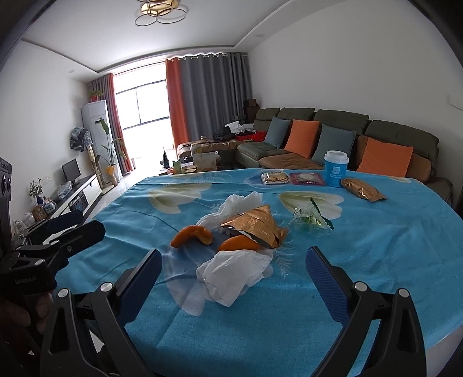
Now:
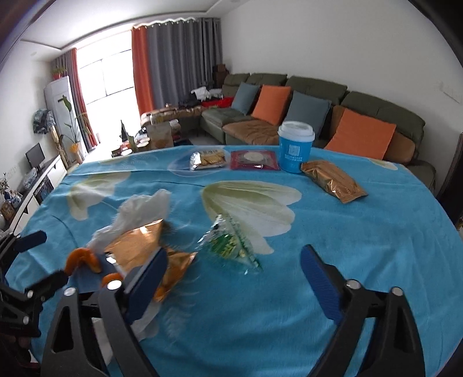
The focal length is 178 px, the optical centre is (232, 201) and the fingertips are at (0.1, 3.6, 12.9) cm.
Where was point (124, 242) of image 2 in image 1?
[240, 218]
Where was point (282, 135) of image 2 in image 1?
[327, 159]
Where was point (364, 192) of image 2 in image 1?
[384, 196]
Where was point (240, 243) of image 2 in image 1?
[317, 219]
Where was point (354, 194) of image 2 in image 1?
[377, 197]
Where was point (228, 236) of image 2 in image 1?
[308, 216]
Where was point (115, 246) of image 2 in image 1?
[231, 221]
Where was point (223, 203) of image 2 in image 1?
[294, 203]
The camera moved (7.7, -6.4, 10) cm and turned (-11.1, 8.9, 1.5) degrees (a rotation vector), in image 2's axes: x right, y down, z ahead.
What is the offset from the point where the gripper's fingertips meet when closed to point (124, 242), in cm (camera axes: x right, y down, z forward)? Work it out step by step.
Same point in image 1: (240, 218)
Lens distortion: too large to triangulate
Depth ≈ 14.5 cm
Right of the camera ≈ -10.4 cm
Down from the camera ≈ 4.0 cm
From the fingertips = (right, down, depth) − fingertips = (-10.4, 4.0, 14.5) − (0.1, 3.6, 12.9) = (-10.5, 0.4, 1.6) cm
Between the fingers? no
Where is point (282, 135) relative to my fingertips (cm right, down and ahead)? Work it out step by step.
Same point in image 1: (327, 159)
Lens distortion: too large to triangulate
Depth ≈ 25.5 cm
Right of the camera ≈ 7.6 cm
Down from the camera ≈ -10.2 cm
From the fingertips = (right, down, depth) − fingertips = (7.6, -10.2, 25.5) − (0.1, 3.6, 12.9) = (7.5, -13.8, 12.6) cm
Between the fingers? no
